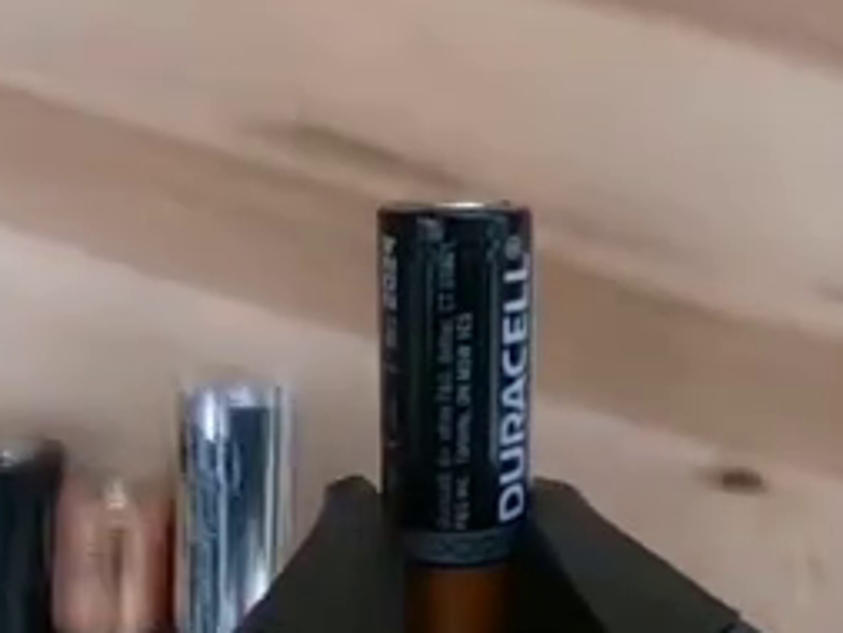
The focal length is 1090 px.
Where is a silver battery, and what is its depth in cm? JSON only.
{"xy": [234, 414], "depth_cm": 12.3}
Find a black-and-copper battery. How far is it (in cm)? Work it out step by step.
Pixel: (458, 248)
Edge pixels: (384, 464), (528, 464)
Size in the image = 528 - 384 = 144 px
True size: about 1.3 cm
Distance = focal length * true size / size in the image = 1090 * 1.3 / 144 = 9.8 cm
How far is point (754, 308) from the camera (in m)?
0.13
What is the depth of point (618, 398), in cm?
12.9
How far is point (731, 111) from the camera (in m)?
0.12
